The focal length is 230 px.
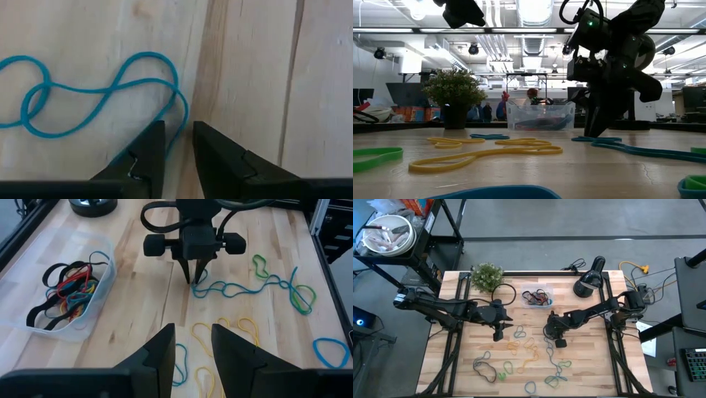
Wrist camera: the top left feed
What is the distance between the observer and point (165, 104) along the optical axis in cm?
11.2

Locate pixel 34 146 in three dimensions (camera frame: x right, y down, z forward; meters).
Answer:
(-0.068, 0.022, 0.108)

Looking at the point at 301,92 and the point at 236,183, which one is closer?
the point at 236,183

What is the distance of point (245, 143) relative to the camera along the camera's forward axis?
0.111 m

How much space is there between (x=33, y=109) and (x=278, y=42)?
4.85 inches

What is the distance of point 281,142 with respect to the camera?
0.367 ft

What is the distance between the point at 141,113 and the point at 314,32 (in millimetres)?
93

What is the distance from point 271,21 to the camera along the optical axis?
0.117 meters

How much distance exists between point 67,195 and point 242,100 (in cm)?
9.3

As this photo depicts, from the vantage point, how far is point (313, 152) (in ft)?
0.367

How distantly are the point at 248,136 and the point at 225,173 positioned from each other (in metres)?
0.046

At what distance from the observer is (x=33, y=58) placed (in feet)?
0.362

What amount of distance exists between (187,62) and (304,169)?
0.073 meters

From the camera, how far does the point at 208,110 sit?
0.367 ft

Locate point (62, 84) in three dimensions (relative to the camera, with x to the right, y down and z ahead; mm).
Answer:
(-55, -7, 107)

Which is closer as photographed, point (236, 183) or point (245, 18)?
point (236, 183)

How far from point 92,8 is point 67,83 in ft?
0.130

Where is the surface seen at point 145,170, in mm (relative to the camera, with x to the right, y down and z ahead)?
(-8, 19, 64)

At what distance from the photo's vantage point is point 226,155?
7.3cm

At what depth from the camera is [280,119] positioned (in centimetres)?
11.3
